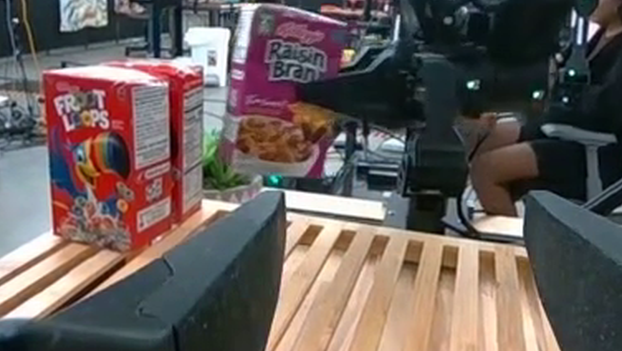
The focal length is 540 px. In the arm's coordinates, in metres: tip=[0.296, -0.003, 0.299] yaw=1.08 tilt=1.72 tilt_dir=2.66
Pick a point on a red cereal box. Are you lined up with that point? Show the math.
Red cereal box: at (105, 101)
Where the gripper would land if lowered straight down: below the picture
Error right in the picture ≈ -0.183 m
Error up in the picture ≈ 0.245 m
Picture right, in the arm's axes = (cos(yaw), sin(yaw)) = (cos(1.08), sin(1.08)) = (0.471, 0.882)
Picture up, in the arm's axes = (-sin(yaw), cos(yaw)) = (-0.882, 0.471)
Move = error right × picture right + error up × picture up = -0.183 × (0.471, 0.882) + 0.245 × (-0.882, 0.471) = (-0.302, -0.046) m
Target = tip + move = (0.296, -0.003) + (-0.302, -0.046) = (-0.006, -0.049) m
Distance to move = √((-0.302)² + (-0.046)²) = 0.305 m
Lined up (within 0.02 m)? 0.305 ≥ 0.02, so no
